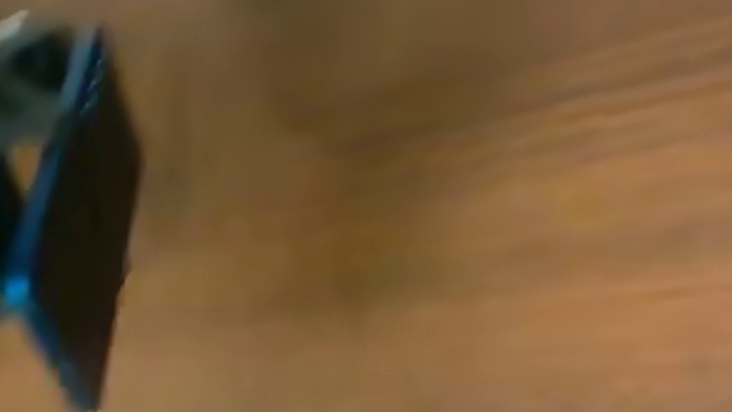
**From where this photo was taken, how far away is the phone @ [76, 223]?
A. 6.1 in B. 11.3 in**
B.

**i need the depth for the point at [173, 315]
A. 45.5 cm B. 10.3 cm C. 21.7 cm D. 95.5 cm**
A.

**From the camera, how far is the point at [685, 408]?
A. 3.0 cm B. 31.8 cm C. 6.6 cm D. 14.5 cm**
B.

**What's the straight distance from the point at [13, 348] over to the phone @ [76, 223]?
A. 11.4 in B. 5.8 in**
A.

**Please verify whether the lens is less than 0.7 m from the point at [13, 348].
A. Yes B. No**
A.

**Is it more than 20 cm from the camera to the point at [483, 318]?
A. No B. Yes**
B.

